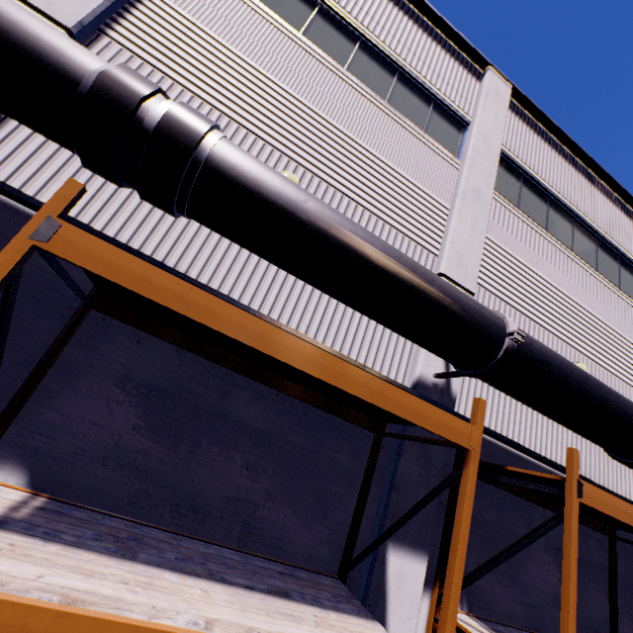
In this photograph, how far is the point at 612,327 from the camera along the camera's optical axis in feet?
29.3

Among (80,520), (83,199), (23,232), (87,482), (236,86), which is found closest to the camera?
(23,232)

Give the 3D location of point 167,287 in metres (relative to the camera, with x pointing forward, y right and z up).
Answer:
(2.58, -1.21, 0.24)

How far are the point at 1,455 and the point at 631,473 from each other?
474 inches

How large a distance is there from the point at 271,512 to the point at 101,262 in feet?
12.2

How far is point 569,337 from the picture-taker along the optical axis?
7.97 meters

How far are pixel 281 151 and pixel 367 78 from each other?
355cm

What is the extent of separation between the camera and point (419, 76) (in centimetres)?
802

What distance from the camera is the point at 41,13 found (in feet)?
14.5

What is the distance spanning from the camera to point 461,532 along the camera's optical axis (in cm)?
315

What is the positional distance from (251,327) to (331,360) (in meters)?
0.82

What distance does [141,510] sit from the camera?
12.2 ft

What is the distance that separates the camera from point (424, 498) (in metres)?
3.71

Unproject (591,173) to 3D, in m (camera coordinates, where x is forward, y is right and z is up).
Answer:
(10.73, 9.34, 4.84)

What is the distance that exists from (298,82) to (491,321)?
5809mm

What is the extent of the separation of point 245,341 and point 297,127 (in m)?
5.05

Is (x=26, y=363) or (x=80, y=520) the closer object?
(x=80, y=520)

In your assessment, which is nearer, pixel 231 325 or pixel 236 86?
pixel 231 325

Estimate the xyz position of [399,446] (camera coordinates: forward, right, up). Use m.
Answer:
(5.09, 1.33, -2.09)

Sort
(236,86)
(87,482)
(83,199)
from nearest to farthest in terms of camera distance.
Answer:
1. (87,482)
2. (83,199)
3. (236,86)

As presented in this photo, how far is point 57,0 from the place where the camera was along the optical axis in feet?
14.8

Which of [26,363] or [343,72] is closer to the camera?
[26,363]

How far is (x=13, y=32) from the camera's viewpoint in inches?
114
